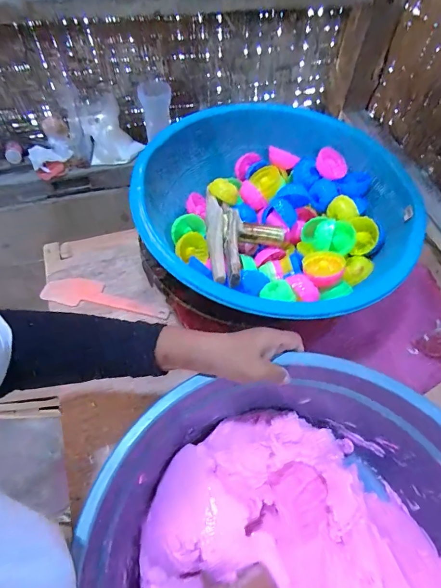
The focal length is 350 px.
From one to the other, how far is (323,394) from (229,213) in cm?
29.9

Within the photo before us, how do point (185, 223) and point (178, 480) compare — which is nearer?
point (178, 480)

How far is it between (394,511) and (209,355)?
337 millimetres

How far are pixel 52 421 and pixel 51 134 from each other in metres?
0.962

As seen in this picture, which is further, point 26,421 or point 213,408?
point 26,421

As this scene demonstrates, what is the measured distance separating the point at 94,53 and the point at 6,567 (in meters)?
0.952

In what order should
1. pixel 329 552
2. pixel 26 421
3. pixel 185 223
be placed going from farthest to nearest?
pixel 26 421 → pixel 185 223 → pixel 329 552

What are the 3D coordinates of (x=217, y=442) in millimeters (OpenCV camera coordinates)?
(-3, 187, 442)

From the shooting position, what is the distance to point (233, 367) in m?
0.374

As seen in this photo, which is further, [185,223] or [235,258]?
[185,223]

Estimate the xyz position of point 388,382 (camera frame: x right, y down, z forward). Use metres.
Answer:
(0.186, 0.098, 0.389)

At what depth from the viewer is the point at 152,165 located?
55.1cm

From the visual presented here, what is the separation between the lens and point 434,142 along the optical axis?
81.1cm

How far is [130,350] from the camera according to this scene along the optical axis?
14.64 inches

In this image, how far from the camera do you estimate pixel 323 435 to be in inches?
18.42

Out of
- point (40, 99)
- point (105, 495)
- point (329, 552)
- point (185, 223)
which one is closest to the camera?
point (105, 495)

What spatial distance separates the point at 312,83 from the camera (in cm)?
95.4

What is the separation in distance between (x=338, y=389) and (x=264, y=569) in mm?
198

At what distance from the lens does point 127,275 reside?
0.642m

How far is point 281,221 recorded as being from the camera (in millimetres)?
604

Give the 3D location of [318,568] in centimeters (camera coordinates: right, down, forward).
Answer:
(10.7, 29.7, 38.1)

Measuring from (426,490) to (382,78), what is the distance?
915mm

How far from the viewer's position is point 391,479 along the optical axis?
46.9 cm
